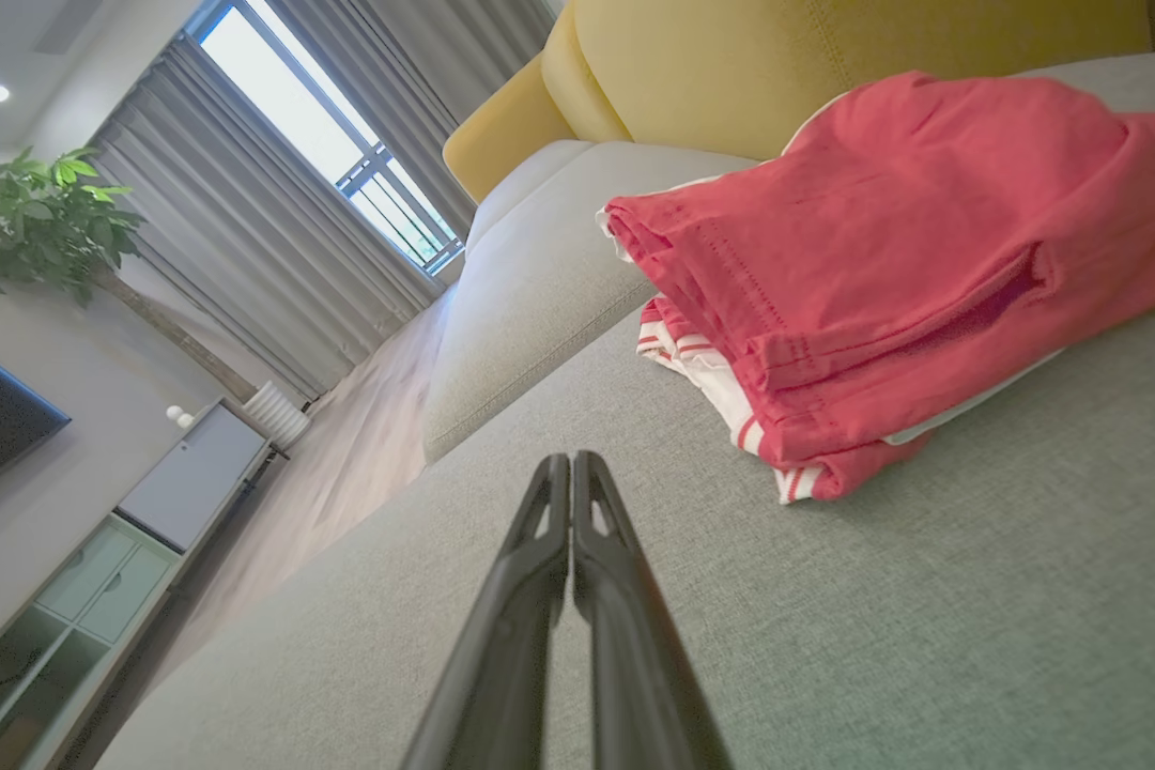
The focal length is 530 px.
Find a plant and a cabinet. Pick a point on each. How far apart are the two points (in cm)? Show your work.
Plant: at (51, 219), depth ≈ 246.5 cm
Cabinet: at (189, 471), depth ≈ 241.8 cm
Offset in the image plane ≈ 144.3 cm
Depth offset = 246.5 - 241.8 = 4.7 cm
Total distance = √(offset in the image plane² + depth offset²) = √(144.3² + 4.7²) = 144.4 cm
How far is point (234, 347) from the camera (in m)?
3.55
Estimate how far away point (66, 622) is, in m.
1.71
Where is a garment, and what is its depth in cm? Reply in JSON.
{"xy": [907, 268], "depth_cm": 17.7}
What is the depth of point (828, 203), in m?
0.20
